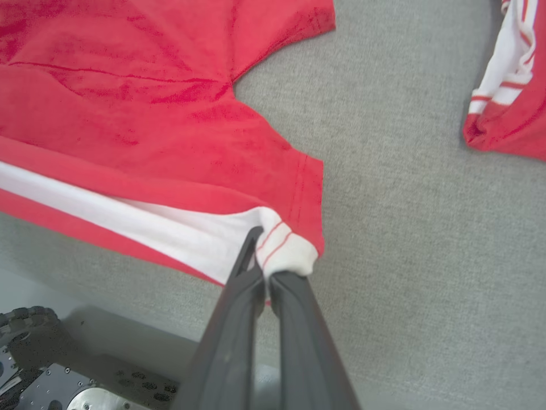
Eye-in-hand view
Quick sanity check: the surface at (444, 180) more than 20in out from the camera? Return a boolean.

false

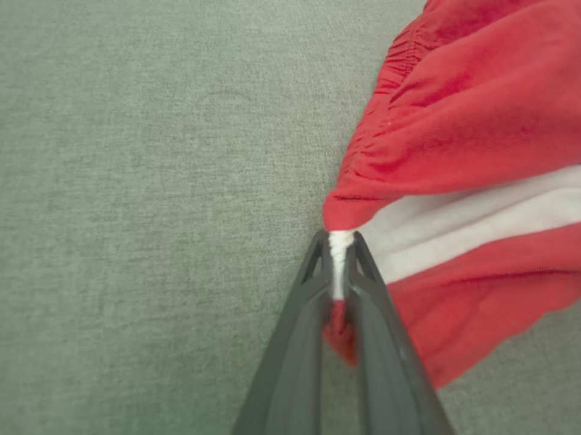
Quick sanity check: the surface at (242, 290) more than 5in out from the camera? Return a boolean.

false

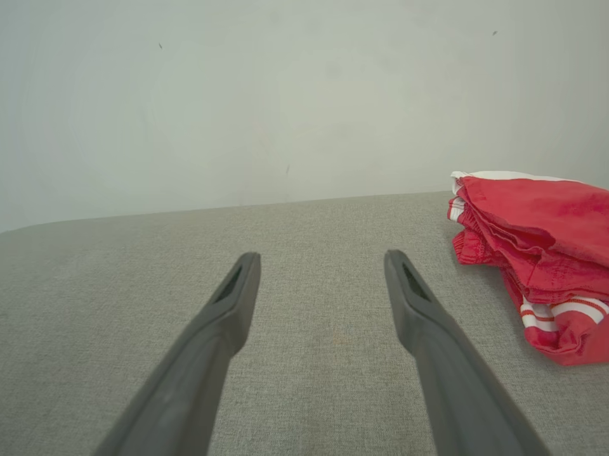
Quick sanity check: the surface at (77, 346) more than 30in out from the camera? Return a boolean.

false

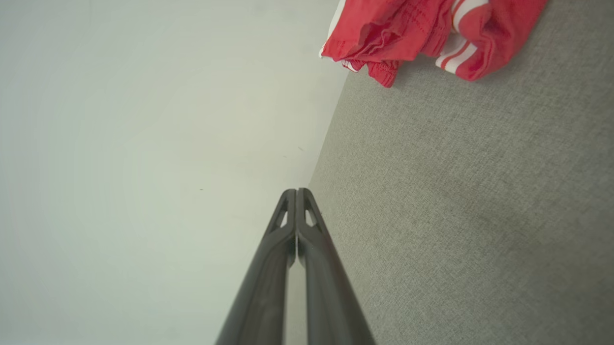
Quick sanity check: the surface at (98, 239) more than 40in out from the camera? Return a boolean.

false

